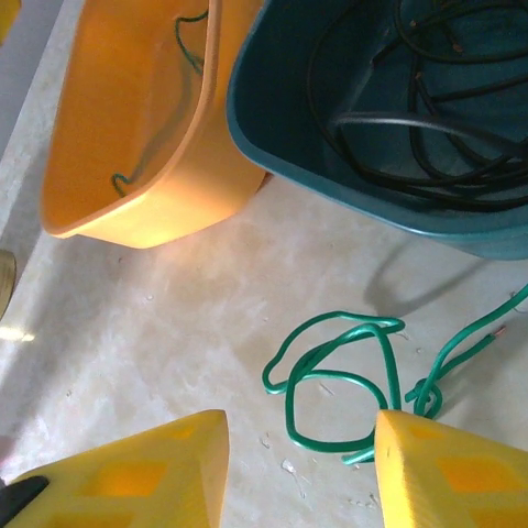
### I need to line up with the orange bin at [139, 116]. How far sideways, in centimeters? Tell me briefly.
13.1 centimeters to the left, more or less.

### In the gripper's frame of reference, is the orange bin up or down from the jaws' axis, and how much, in centimeters? Tell me briefly.
Estimate: 3.1 centimeters up.

### How far forward must the end effector still travel before its fingertips come level with the orange bin, in centimeters? Tell me briefly.
Something like 30.5 centimeters.

